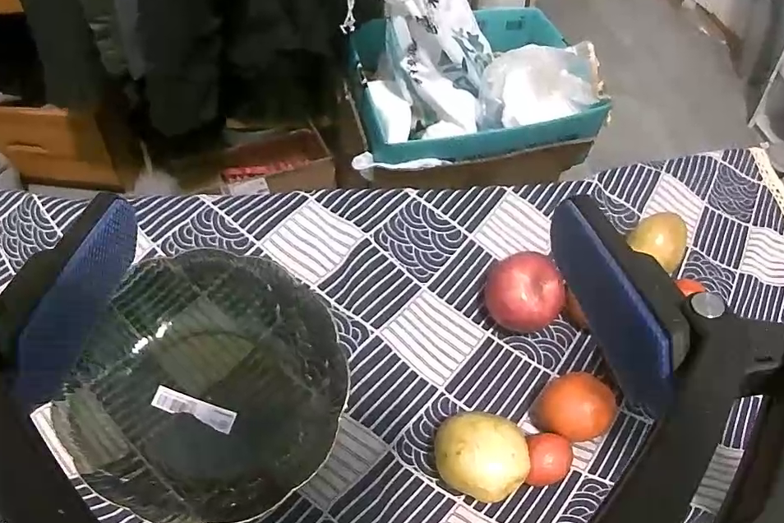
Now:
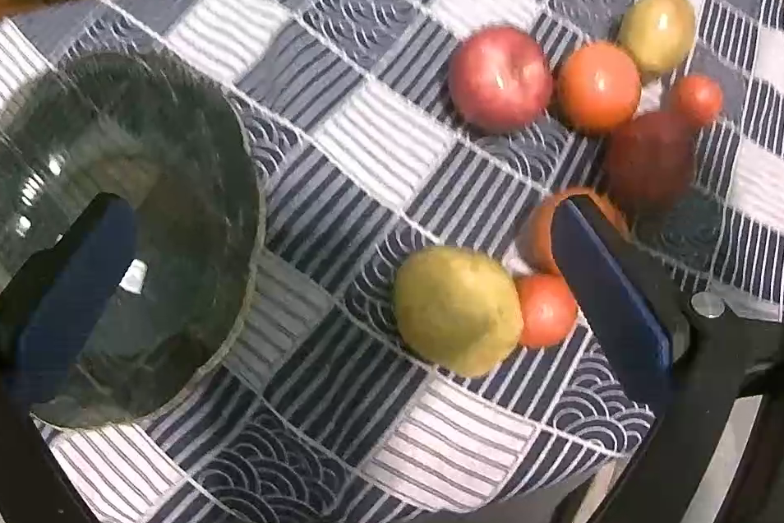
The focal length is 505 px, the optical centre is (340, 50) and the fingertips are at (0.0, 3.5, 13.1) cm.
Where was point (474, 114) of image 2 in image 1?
[503, 320]
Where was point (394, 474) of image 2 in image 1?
out of view
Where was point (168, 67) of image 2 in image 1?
[264, 267]
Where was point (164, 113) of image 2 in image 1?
[259, 302]
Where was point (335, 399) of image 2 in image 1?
[384, 517]
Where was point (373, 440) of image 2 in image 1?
out of view
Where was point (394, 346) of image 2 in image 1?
[432, 483]
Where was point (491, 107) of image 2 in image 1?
[517, 315]
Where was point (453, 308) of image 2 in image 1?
[479, 453]
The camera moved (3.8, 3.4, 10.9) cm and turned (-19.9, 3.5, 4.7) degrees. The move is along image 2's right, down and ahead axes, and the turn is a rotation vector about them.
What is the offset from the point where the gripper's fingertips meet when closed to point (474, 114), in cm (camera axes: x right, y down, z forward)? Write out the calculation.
In image 1: (503, 320)
Lens distortion: too large to triangulate
Depth: about 31.5 cm
Right of the camera: about 8.6 cm
Down from the camera: about 4.1 cm
Offset = (right, down, depth) - fingertips = (8.6, 4.1, 31.5) - (0.0, 3.5, 13.1) = (8.6, 0.6, 18.4) cm
Is that point where the fingertips would close? no
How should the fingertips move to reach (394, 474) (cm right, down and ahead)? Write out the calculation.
In image 1: out of view, so can't triangulate
Depth: about 19.5 cm
Right of the camera: about 2.8 cm
Down from the camera: about 22.3 cm
Offset = (right, down, depth) - fingertips = (2.8, 22.3, 19.5) - (0.0, 3.5, 13.1) = (2.8, 18.8, 6.4) cm
Is that point where the fingertips would close? no
